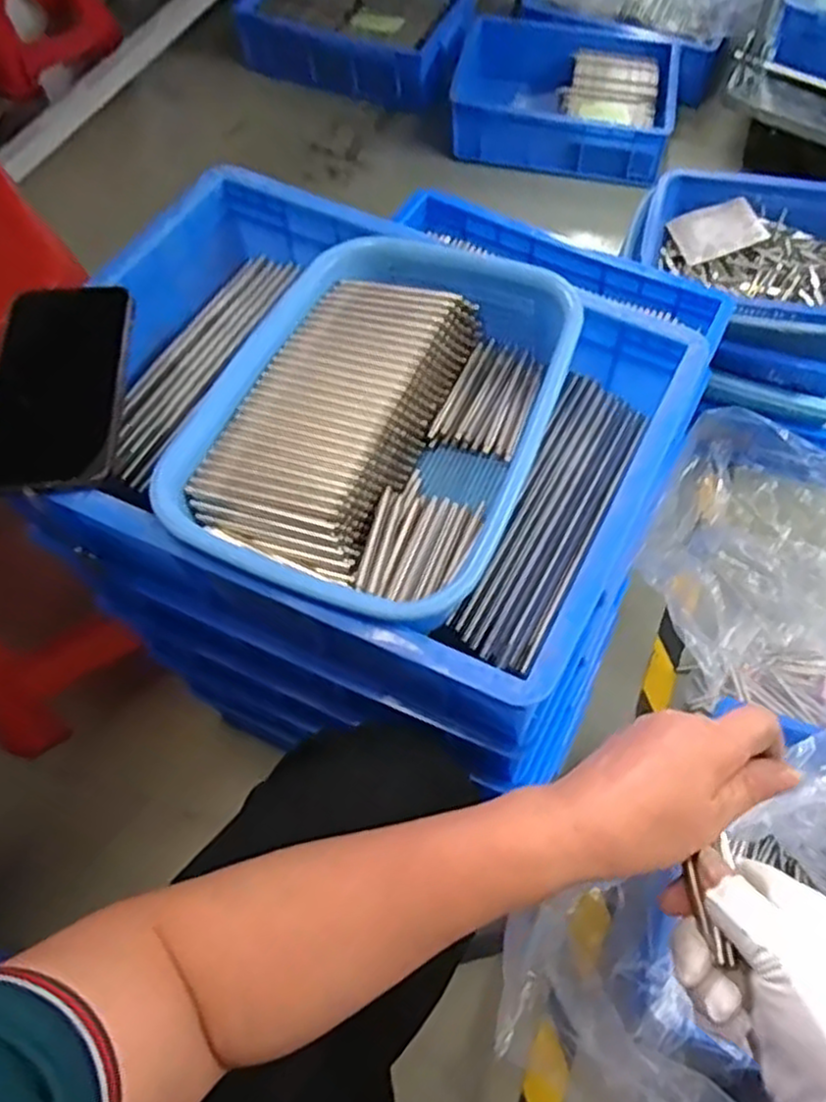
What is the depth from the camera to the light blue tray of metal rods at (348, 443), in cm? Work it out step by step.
Edges: (461, 251), (307, 600)
True span parallel to the image plane ≈ 25.9 cm
Apparent span = √((461 − 307)² + (600 − 251)²) = 381 px
Focal length ≈ 740 px
Distance = focal length × true span / apparent span = 740 × 25.9 / 381 = 50.3 cm
